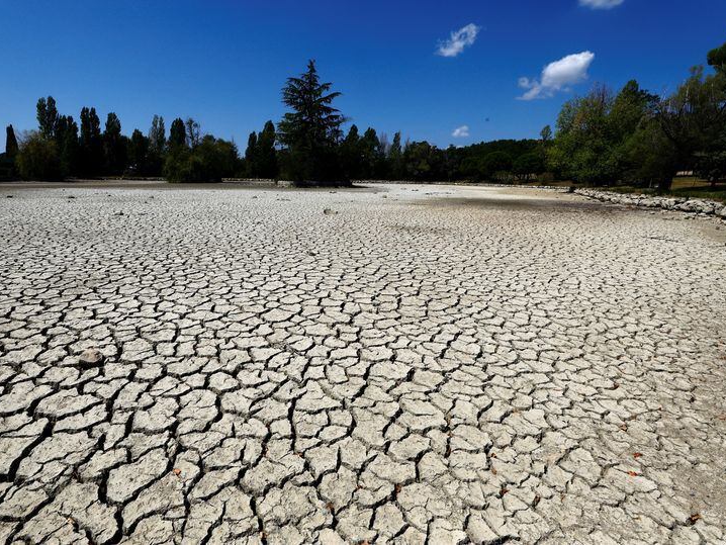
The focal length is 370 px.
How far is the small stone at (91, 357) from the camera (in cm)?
315.3
